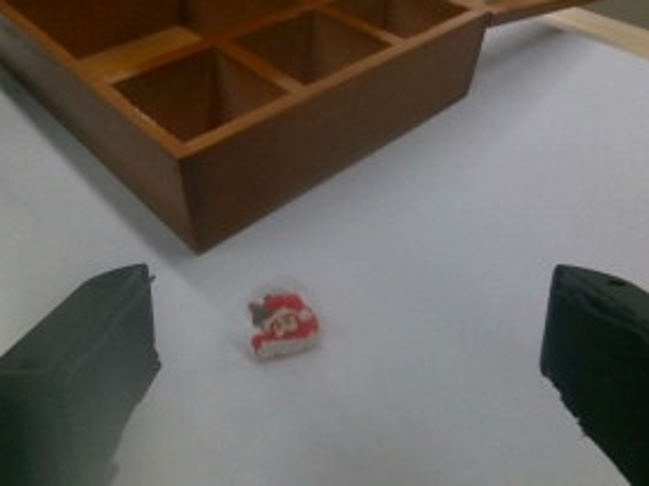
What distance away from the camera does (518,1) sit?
306 mm

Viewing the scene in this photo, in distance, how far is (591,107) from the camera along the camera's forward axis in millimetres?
304

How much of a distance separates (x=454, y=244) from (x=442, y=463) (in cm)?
9.7

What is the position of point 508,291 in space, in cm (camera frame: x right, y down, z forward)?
(7.3, 1.9, 20.7)

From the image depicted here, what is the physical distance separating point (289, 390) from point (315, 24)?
192mm

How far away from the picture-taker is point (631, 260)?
221 mm

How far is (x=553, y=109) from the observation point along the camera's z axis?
30.1 cm

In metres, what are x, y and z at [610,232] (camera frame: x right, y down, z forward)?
(0.126, -0.005, 0.232)

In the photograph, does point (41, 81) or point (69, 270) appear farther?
point (41, 81)

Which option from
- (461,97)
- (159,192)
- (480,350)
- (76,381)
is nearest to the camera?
(76,381)

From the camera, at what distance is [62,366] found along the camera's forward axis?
6.4 cm

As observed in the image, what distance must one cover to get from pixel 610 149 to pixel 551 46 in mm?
116

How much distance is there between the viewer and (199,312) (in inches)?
7.65

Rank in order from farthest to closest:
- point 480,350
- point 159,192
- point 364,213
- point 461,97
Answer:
point 461,97 > point 364,213 > point 159,192 > point 480,350

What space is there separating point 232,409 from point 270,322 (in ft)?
0.10

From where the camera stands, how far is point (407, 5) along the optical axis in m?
0.30

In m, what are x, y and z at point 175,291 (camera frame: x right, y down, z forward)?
(-0.059, 0.019, 0.201)

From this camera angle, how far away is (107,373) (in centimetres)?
7.4

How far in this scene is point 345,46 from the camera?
26.4 cm

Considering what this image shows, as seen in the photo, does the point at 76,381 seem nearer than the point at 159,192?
Yes

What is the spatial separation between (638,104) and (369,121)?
17.3 cm

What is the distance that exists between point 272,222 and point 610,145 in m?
0.19

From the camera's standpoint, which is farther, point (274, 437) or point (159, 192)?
point (159, 192)
